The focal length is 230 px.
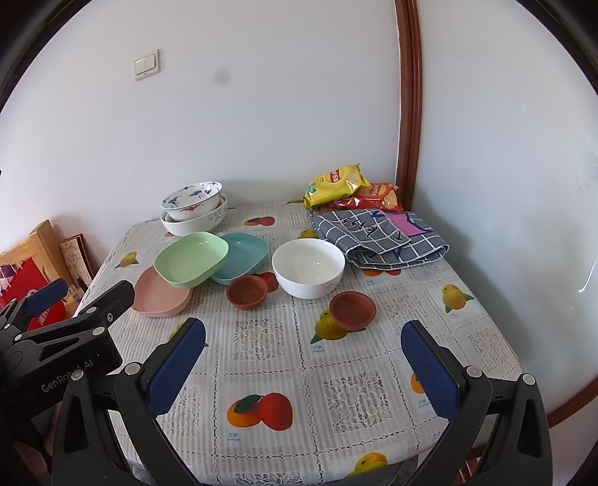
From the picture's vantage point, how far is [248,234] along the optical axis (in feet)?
1.663

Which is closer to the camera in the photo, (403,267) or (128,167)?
(403,267)

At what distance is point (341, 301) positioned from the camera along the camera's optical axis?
1.173ft

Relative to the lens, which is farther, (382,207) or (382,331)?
(382,207)

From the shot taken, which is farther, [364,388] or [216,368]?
[216,368]

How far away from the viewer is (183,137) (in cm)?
56.1

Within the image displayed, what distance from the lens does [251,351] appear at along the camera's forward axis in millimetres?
310

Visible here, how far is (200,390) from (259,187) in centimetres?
59.8

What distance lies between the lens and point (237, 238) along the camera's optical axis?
1.693 feet

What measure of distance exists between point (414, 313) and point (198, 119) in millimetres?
731

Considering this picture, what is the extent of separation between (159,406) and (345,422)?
0.247 m

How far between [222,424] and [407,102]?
89.5cm

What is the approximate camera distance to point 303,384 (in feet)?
0.884

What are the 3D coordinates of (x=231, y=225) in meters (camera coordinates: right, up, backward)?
(-0.195, 0.079, -0.600)

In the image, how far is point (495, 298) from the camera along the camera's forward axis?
42.1 cm

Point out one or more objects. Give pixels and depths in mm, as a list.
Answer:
- white bowl [308, 267]: 431 mm
- brown bowls [247, 294]: 392 mm
- table [284, 374]: 282 mm
- green plate [193, 259]: 438 mm

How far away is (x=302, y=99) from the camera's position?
56.7cm

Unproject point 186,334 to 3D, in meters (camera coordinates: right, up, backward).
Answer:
(-0.052, -0.036, -0.089)
